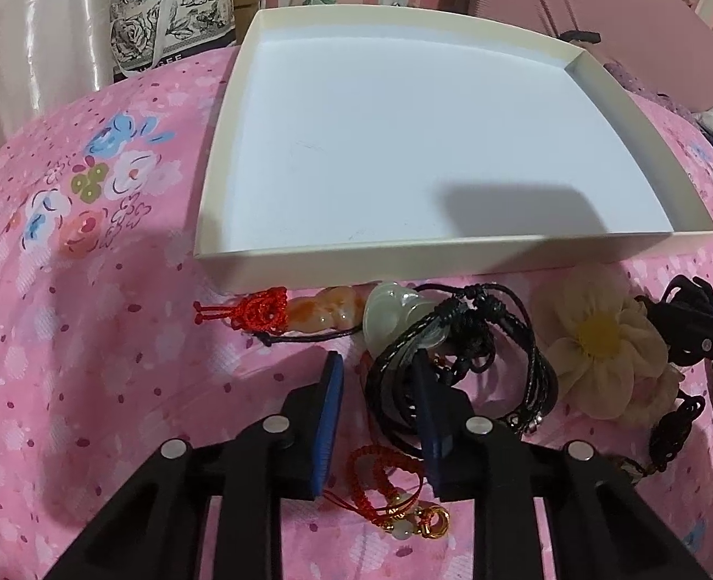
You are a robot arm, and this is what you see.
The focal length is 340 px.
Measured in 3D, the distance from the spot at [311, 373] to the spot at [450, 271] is 6.8cm.
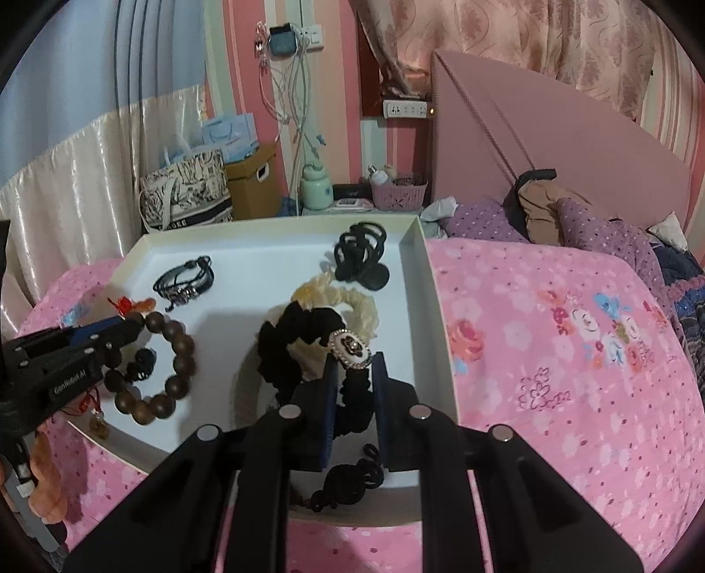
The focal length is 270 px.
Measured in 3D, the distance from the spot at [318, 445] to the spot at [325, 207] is 94.4cm.
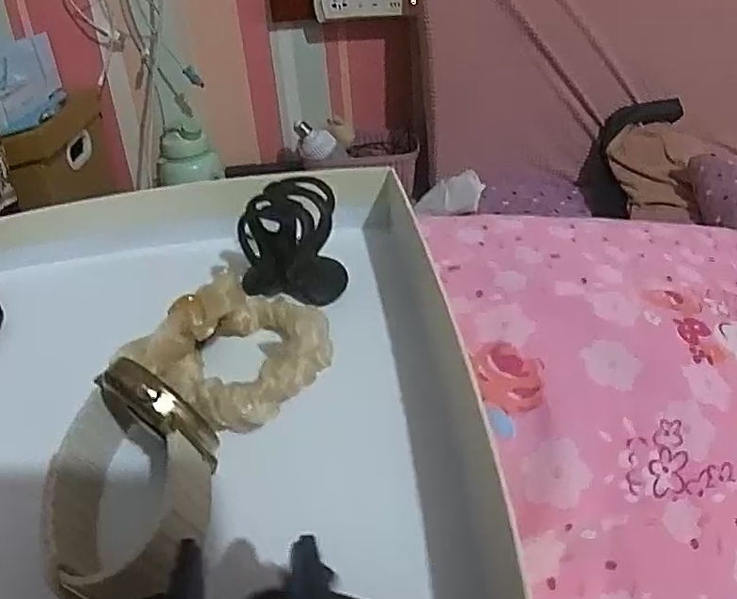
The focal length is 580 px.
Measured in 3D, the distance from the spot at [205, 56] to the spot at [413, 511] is 93.3cm.
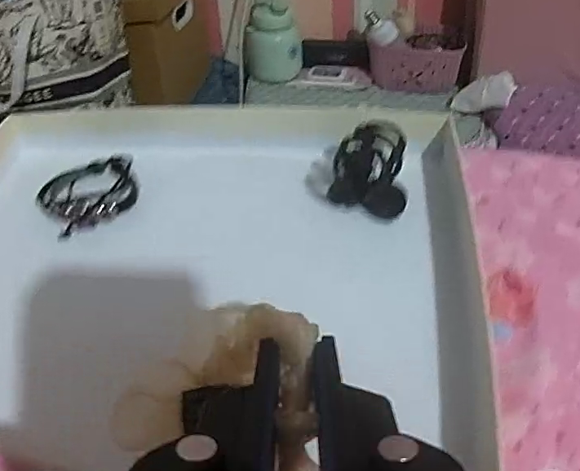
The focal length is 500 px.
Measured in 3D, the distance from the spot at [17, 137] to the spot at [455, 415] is 36.2cm.
